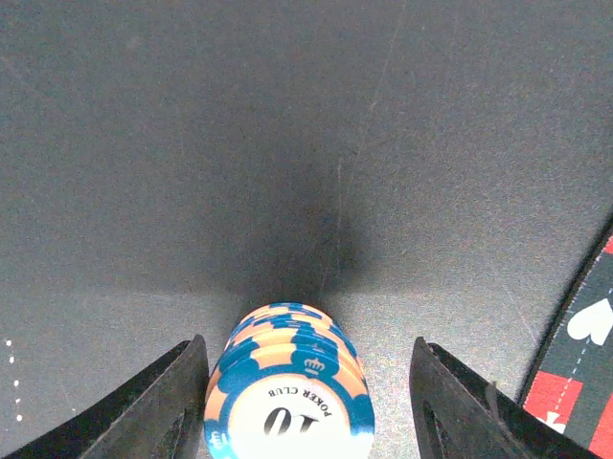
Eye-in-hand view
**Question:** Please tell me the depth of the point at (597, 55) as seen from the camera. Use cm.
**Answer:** around 10.2 cm

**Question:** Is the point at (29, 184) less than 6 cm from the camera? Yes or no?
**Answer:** no

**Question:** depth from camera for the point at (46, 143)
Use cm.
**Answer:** around 10.7 cm

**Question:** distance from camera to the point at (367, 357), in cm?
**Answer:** around 11.9 cm

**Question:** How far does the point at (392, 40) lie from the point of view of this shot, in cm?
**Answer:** around 10.2 cm

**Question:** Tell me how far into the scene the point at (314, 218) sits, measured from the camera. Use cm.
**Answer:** around 11.1 cm

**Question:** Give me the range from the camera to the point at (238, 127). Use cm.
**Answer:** around 10.6 cm

